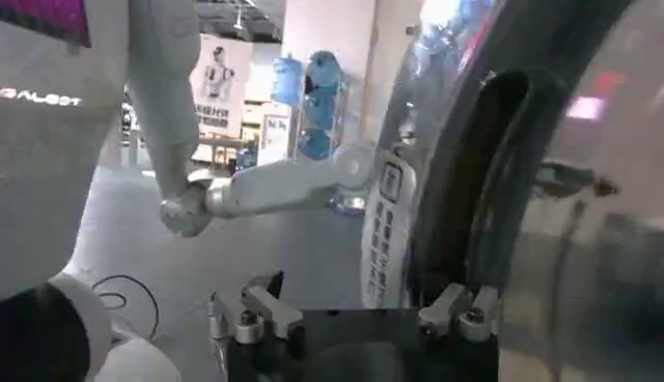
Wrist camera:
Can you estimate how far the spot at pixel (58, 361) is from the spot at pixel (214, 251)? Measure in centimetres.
roughly 138.1 centimetres
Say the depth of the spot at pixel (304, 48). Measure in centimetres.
roughly 331.9 centimetres
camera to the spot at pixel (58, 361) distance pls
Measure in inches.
roughly 13.3 inches
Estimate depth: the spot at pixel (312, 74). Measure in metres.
roughly 2.990 metres
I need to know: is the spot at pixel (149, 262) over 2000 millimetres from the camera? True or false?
false
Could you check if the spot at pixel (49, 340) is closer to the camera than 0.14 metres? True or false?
false
